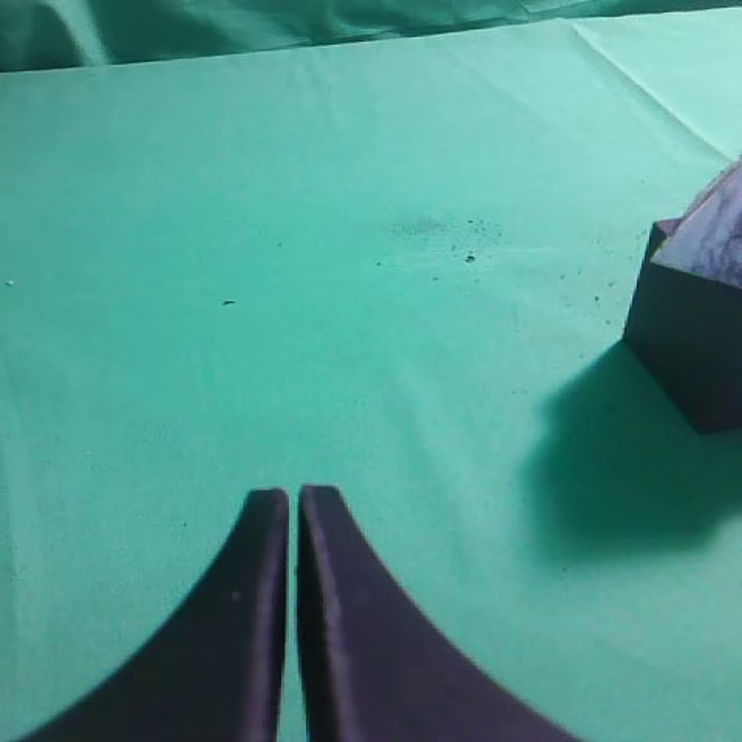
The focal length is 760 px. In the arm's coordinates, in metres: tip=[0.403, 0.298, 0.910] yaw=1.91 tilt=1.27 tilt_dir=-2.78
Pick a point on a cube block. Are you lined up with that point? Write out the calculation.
Cube block: pixel (707, 331)
Going straight down, the gripper lands: below the image
Error right in the image: about 0.154 m
Error up in the image: about 0.160 m
Image right, in the arm's axes = (cos(yaw), sin(yaw)) = (cos(1.91), sin(1.91)) = (-0.333, 0.943)
Image up, in the arm's axes = (-sin(yaw), cos(yaw)) = (-0.943, -0.333)
Move = error right * image right + error up * image up = 0.154 * (-0.333, 0.943) + 0.160 * (-0.943, -0.333) = (-0.202, 0.092) m
Goal = tip + move = (0.403, 0.298) + (-0.202, 0.092) = (0.201, 0.390) m
Distance to move = sqrt((-0.202)^2 + 0.092^2) = 0.222 m
Lined up (within 0.02 m)? 0.222 >= 0.02, so no
